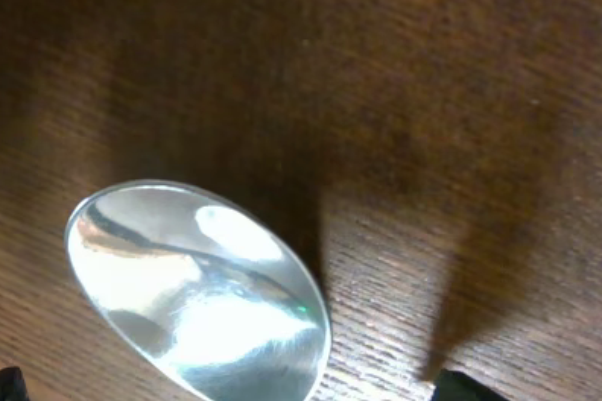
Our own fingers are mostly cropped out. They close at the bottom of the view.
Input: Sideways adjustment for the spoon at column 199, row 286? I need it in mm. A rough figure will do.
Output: Left 6 mm.
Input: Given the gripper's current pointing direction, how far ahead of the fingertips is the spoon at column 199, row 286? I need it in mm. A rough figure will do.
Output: 14 mm.
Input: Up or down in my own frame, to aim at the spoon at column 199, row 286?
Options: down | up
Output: up
